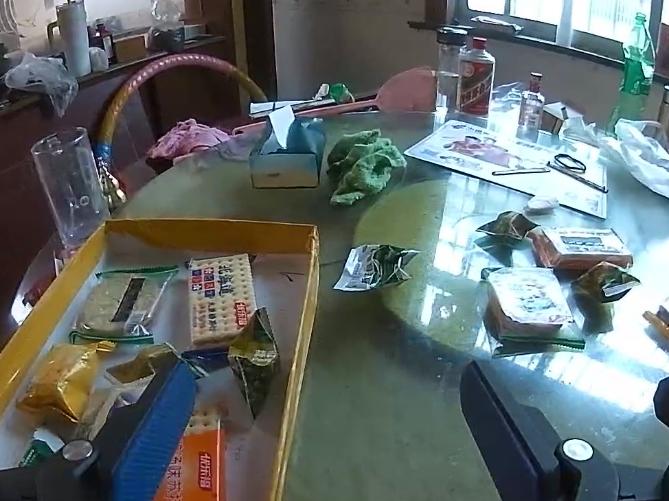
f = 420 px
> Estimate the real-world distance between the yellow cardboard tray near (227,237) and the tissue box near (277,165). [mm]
149 millimeters
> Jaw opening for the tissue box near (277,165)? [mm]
90 millimeters
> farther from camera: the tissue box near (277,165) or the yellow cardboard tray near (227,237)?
The tissue box
